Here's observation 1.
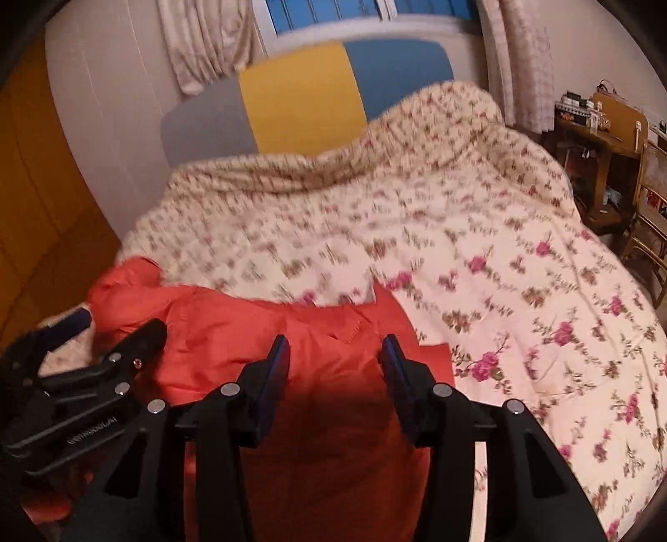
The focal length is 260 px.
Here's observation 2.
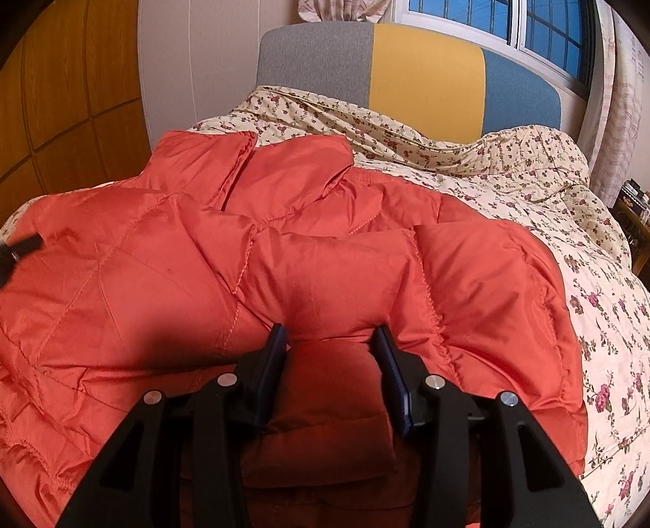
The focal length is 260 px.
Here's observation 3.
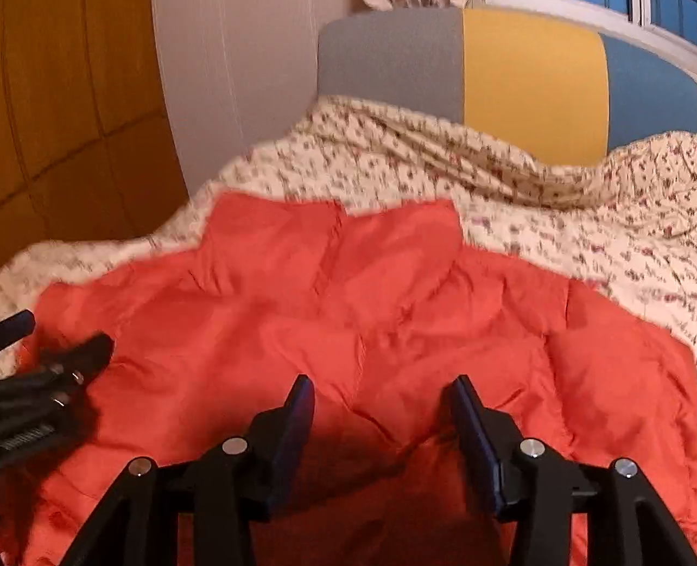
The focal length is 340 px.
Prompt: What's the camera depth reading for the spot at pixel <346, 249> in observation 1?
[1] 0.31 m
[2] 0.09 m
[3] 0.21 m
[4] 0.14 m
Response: 1

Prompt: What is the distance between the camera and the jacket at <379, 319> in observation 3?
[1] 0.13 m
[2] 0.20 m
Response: 2

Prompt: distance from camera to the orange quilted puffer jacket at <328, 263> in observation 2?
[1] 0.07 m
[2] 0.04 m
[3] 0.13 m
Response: 3

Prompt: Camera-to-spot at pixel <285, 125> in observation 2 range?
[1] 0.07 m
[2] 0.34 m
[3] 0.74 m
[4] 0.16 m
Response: 3

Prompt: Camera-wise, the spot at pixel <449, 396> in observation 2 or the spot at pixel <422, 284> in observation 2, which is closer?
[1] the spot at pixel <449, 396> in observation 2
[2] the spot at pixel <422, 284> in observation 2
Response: 1

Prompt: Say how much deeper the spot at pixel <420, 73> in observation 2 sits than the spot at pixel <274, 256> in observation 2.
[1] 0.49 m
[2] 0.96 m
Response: 1

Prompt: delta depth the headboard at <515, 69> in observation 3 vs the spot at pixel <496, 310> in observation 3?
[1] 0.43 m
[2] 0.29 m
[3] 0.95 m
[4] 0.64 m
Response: 1

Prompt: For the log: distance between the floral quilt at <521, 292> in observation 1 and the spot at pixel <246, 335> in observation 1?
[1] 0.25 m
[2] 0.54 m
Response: 1

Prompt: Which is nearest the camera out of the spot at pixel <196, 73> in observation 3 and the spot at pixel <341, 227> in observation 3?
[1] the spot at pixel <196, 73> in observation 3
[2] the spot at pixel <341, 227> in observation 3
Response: 2

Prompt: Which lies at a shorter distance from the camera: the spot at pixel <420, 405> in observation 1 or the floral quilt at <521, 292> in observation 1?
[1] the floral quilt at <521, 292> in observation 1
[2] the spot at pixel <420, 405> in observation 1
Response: 2

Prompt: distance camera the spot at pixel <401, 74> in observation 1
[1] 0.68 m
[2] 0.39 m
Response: 1

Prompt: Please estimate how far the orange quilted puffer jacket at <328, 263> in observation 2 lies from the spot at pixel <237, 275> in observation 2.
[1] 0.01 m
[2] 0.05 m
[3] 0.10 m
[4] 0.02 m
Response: 2

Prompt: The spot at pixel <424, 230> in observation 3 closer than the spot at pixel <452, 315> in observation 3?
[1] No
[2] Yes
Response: 1

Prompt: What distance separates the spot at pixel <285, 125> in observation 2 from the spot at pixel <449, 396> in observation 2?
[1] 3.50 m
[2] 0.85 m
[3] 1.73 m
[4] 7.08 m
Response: 2

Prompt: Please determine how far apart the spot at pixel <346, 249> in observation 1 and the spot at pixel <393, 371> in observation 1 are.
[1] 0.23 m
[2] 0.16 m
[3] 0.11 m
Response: 1

